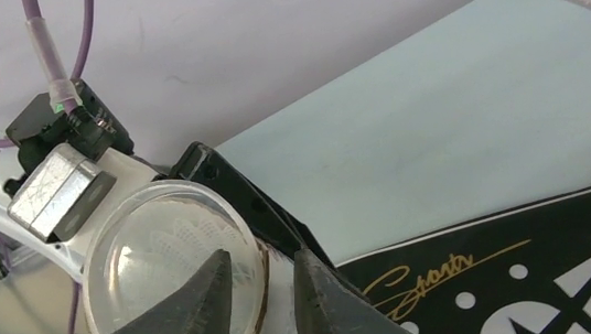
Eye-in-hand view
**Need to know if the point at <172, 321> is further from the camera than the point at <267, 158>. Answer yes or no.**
no

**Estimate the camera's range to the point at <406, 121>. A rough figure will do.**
~0.71 m

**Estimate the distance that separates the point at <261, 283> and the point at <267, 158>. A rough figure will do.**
~0.61 m

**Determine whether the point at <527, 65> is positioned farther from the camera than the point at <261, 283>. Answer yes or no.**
yes

